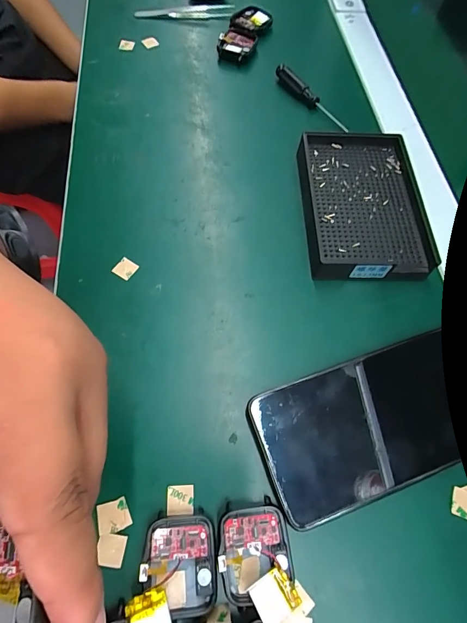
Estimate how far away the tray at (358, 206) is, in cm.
28.7
